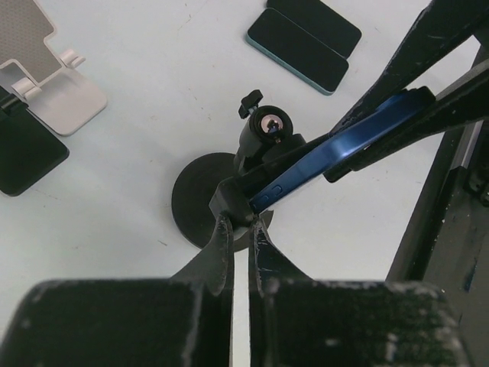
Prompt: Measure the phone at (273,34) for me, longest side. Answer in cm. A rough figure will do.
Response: 15

